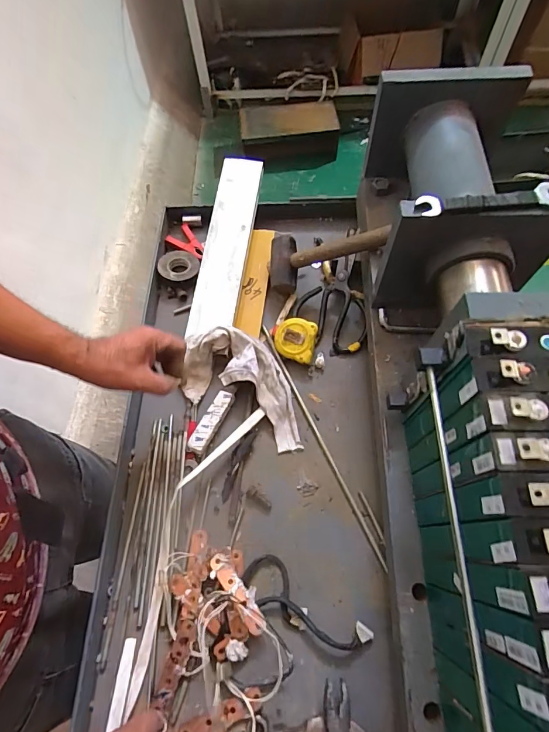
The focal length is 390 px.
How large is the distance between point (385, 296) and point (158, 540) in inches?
18.48

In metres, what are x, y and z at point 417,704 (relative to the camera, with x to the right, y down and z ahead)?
(0.148, 0.351, 0.405)

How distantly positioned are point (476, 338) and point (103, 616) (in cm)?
57.8

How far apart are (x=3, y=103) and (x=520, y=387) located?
46.12 inches

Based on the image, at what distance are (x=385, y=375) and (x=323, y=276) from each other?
0.257m

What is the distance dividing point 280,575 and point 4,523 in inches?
14.47

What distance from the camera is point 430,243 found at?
1.550 ft

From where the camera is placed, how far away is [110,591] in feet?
1.767

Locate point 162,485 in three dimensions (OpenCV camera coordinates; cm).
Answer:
(-16.8, 17.9, 58.5)

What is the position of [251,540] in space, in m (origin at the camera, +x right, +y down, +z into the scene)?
(-0.033, 0.248, 0.553)

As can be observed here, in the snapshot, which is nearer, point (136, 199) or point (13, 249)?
point (13, 249)

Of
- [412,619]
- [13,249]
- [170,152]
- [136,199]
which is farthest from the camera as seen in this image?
[170,152]

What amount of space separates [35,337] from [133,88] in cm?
155.4

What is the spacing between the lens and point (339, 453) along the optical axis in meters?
0.594

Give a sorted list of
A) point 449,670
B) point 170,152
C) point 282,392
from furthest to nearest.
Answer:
point 170,152
point 282,392
point 449,670

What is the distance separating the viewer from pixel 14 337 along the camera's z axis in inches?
15.55

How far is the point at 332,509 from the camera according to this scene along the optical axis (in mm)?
562

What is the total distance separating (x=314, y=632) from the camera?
0.489 m

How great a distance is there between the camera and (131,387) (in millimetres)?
465

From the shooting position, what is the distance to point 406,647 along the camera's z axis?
0.425 m

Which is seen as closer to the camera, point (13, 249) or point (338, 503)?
point (338, 503)

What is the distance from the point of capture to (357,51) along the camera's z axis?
191.6 cm

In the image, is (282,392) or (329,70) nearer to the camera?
(282,392)
